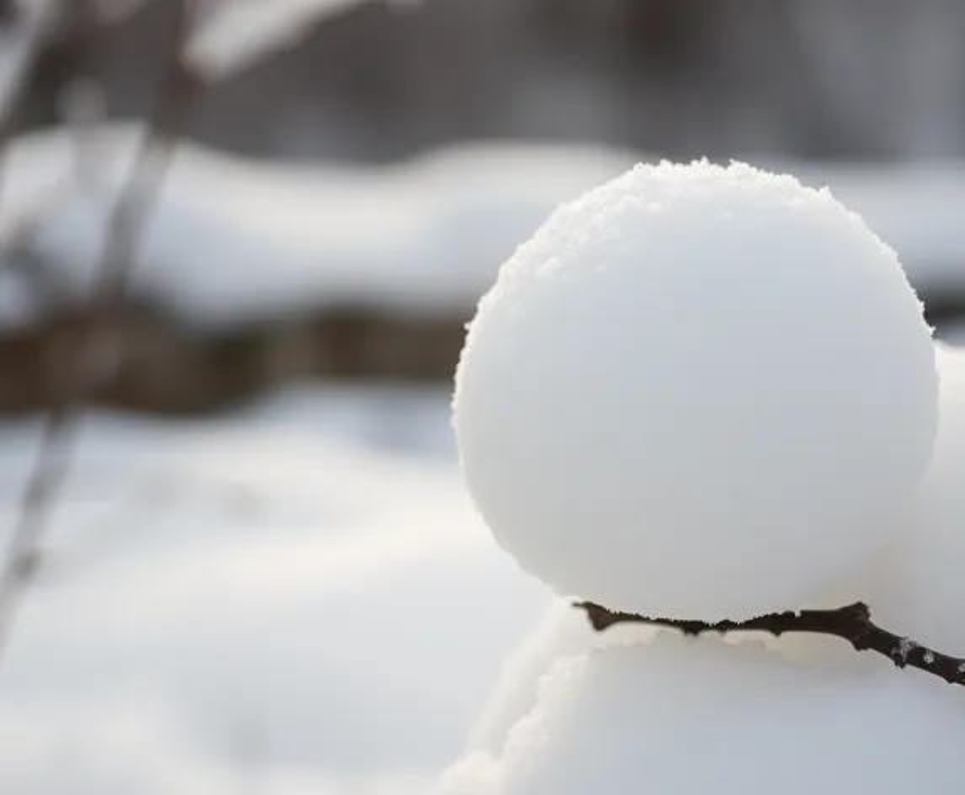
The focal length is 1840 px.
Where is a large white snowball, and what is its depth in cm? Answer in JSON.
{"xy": [696, 394], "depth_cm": 51.4}
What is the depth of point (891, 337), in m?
0.529
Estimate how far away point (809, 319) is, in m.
0.521
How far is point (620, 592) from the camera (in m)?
0.540
